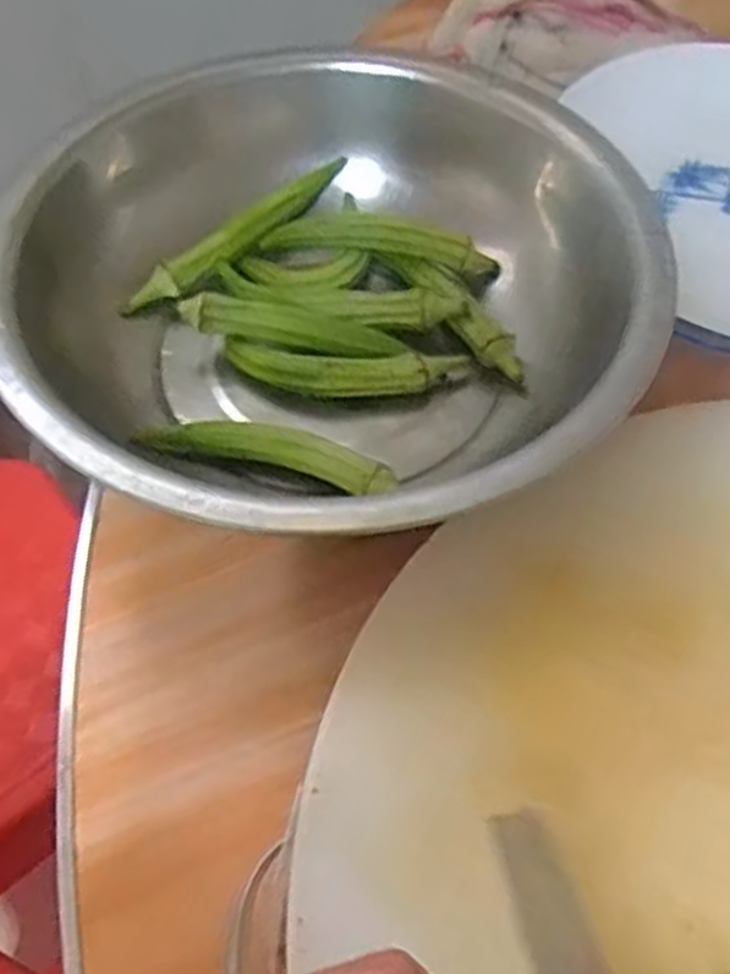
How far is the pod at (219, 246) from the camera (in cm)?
46.8
